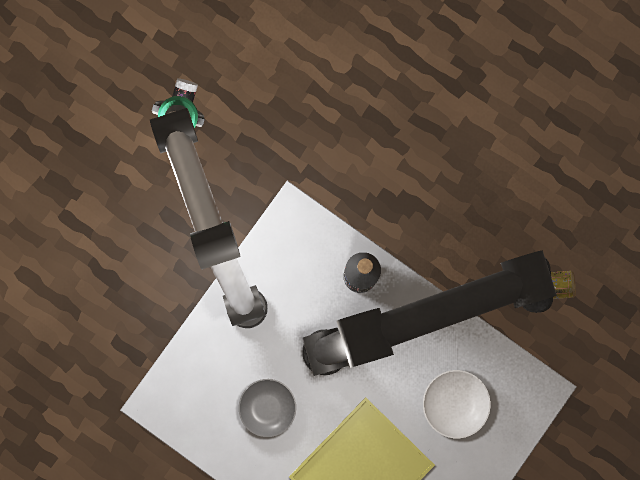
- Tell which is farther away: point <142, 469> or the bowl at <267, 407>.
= point <142, 469>
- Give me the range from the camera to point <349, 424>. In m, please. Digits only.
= 2.80
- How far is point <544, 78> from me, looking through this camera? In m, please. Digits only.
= 3.74
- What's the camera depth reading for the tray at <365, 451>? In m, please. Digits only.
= 2.79
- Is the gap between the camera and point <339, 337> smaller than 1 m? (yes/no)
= no
